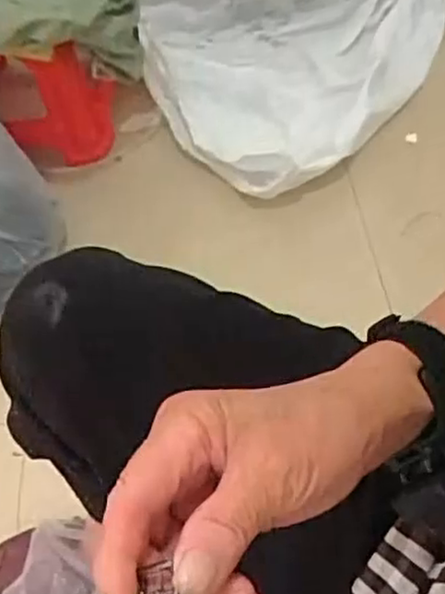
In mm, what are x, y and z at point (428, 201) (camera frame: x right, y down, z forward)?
(353, -157, 1200)

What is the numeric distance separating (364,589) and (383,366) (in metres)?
0.14

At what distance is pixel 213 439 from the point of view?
0.26 m

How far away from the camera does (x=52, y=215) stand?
1.14m

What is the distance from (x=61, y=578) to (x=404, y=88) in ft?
3.61

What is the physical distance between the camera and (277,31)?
1.40 m

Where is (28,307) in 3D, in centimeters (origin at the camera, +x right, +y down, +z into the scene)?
(-11.9, 0.9, 44.1)

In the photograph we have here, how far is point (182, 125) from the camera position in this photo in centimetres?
126.9

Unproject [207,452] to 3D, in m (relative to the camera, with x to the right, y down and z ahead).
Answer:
(-0.005, 0.059, 0.256)

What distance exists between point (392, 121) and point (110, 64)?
1.538 feet

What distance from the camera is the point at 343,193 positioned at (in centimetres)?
118.5

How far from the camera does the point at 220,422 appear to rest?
0.847 ft

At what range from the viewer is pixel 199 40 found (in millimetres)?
1389

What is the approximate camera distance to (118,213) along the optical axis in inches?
47.30

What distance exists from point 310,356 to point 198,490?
0.733ft

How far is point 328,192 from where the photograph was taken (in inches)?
46.42
